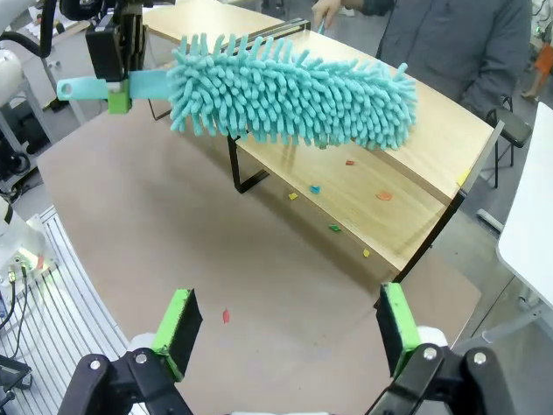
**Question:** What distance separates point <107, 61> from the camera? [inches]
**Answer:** 9.5 inches, roughly.

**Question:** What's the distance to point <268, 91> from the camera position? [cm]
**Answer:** The camera is 29.9 centimetres from point <268, 91>.

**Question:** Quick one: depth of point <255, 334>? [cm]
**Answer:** It's about 55.2 centimetres away.

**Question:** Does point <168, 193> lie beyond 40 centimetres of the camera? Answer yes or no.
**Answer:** yes

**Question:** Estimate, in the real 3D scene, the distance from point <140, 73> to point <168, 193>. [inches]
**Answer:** approx 18.9 inches

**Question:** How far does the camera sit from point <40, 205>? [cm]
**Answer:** It's about 177.7 centimetres away.

